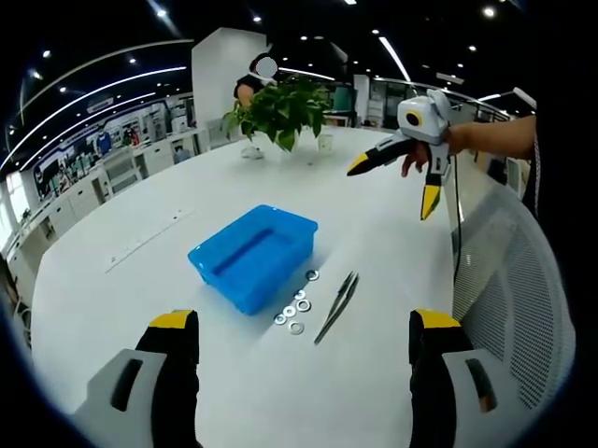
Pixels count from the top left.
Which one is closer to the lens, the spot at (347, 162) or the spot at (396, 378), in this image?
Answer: the spot at (396, 378)
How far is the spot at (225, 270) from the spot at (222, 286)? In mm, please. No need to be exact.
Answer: ~87 mm
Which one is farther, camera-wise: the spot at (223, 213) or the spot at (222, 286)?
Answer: the spot at (223, 213)
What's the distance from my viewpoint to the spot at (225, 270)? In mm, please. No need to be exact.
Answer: ~286 mm
